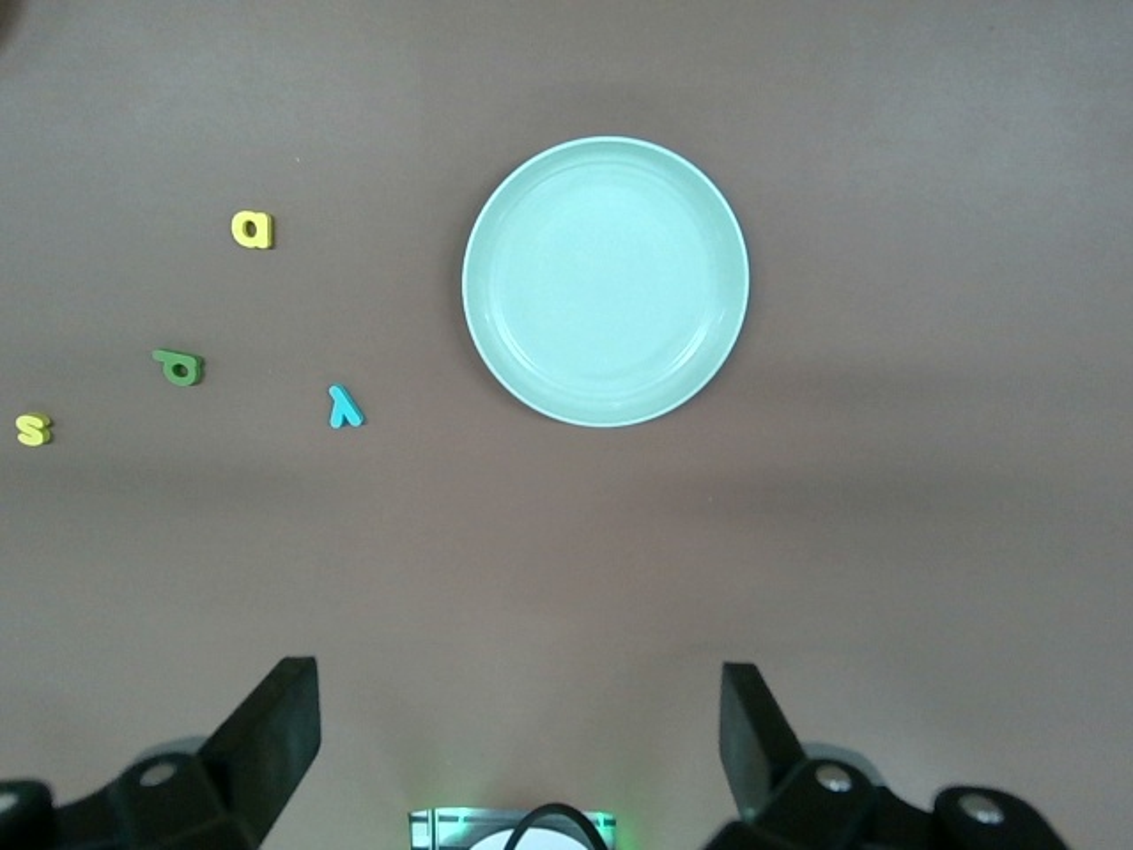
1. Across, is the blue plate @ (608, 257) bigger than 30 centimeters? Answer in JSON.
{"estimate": false}
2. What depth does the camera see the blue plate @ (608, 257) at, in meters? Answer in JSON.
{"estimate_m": 0.489}
